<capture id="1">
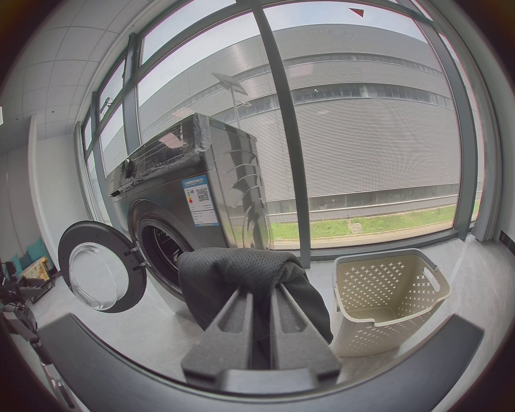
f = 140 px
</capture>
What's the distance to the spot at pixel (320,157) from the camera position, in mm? The spot at pixel (320,157) sits about 736 mm away.
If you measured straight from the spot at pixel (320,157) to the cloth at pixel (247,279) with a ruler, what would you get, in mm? ~821 mm
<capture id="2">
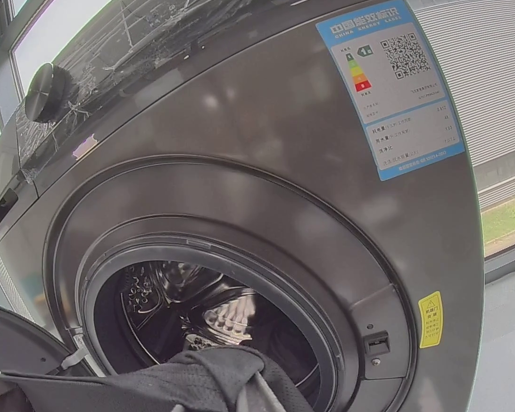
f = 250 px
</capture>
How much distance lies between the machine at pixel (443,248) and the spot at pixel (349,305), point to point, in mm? It's about 85 mm.
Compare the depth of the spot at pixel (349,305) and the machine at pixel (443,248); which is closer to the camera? Pretty sure it's the machine at pixel (443,248).
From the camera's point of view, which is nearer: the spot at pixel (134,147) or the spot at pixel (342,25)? I'd say the spot at pixel (342,25).
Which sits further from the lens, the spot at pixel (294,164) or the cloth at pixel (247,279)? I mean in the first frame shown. It's the spot at pixel (294,164).
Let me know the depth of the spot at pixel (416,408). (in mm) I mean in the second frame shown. The camera is 185 mm from the spot at pixel (416,408).
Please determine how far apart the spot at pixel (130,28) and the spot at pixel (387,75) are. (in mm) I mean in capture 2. Approximately 188 mm.
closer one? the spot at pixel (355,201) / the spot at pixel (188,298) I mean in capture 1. Going with the spot at pixel (188,298).
